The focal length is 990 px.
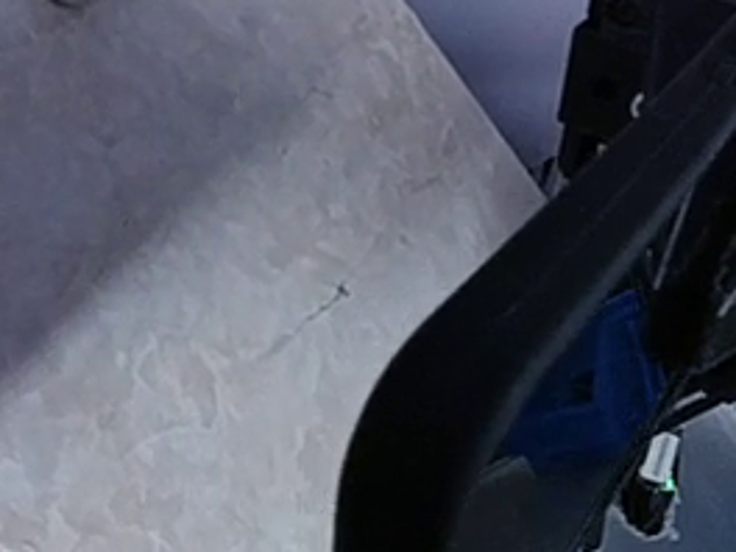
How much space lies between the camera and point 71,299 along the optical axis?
0.890 feet

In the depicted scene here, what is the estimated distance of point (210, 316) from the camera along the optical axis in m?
0.32

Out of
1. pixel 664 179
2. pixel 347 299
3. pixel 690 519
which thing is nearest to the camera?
pixel 664 179

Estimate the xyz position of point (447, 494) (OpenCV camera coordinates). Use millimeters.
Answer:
(7, 19, 83)

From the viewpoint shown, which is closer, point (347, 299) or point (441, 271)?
point (347, 299)

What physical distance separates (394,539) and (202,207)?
0.860 feet

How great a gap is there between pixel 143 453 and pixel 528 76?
0.46 m

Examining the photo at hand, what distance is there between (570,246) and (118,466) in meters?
0.19

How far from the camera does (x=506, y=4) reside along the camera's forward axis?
2.075 feet

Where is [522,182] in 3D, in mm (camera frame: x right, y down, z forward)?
(93, -55, 587)

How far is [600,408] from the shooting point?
0.471 feet

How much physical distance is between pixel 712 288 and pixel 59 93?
0.731ft

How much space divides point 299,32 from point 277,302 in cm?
15.7

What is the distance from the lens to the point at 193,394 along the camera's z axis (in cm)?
29.6

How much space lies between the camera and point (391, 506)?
0.09m

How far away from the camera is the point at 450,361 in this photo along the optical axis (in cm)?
8.4

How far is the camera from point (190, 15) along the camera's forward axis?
1.252 feet

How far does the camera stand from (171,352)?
0.970ft

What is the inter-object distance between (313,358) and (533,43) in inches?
14.60

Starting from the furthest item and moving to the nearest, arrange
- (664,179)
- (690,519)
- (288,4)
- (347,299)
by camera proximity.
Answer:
(690,519)
(288,4)
(347,299)
(664,179)

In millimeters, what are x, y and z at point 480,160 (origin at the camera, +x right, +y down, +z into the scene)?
(63, -64, 546)

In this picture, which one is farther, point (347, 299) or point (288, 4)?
point (288, 4)
